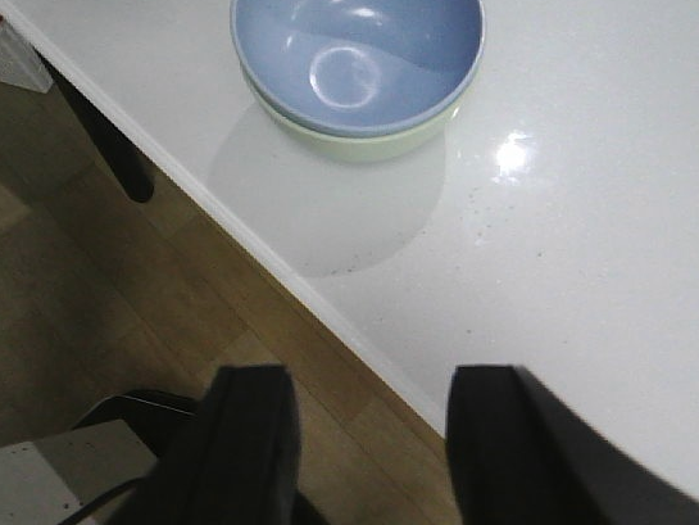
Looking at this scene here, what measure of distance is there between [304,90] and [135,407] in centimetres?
81.3

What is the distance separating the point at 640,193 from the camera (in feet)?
1.215

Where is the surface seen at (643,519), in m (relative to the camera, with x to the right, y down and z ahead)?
(0.032, 0.028, 0.070)

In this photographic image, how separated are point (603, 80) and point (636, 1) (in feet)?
0.241

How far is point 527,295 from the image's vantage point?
1.145ft

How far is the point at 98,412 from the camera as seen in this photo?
104.3 cm

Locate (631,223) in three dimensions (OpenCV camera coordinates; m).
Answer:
(0.163, -0.022, 0.363)

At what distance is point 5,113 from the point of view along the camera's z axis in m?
1.352

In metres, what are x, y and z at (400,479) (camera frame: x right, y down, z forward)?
(0.084, 0.355, 1.051)

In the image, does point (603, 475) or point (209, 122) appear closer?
point (603, 475)

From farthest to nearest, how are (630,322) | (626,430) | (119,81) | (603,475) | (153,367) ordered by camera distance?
(153,367)
(119,81)
(630,322)
(626,430)
(603,475)

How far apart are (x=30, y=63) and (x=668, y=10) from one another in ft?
4.077

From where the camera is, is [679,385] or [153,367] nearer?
[679,385]

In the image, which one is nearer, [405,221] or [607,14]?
[405,221]

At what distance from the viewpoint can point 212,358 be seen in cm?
114.0

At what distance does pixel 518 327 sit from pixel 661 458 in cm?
9.1

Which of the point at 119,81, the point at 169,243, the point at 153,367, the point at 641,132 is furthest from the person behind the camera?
the point at 169,243

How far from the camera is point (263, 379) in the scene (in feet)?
0.339

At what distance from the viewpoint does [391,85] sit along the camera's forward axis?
0.381 m

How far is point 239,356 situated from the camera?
113.9cm

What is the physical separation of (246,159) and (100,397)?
87.8 cm

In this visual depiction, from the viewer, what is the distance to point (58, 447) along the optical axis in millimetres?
745

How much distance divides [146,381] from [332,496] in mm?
381
